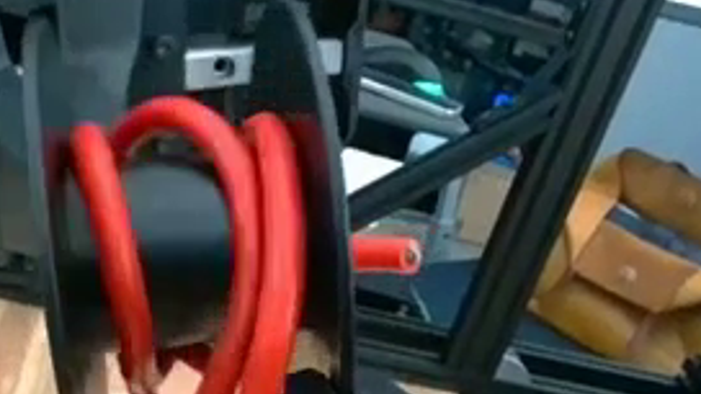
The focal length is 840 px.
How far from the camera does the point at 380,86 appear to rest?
39.75 inches

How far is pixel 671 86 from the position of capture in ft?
5.304

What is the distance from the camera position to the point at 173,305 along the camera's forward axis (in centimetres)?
11.6

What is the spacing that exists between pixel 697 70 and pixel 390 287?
107.9 cm

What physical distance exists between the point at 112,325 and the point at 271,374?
0.026 meters

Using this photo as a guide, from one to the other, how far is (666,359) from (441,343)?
91.0cm

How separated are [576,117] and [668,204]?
3.521 feet

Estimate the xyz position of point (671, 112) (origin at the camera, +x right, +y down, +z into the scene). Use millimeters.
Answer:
(571, -149, 1610)

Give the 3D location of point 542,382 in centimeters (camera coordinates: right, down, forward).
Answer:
(14.8, 14.7, 66.8)

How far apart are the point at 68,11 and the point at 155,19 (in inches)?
0.84

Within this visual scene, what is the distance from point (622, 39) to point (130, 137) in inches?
19.53

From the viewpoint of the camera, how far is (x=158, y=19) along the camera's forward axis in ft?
0.634

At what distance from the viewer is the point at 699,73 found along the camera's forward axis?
1.590 meters

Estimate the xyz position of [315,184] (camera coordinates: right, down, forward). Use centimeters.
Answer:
(-0.5, -0.2, 11.1)

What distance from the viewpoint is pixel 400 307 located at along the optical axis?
712mm

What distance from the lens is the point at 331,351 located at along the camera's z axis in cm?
10.5

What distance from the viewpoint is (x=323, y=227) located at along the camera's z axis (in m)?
0.107

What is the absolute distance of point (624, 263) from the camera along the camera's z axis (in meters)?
1.516
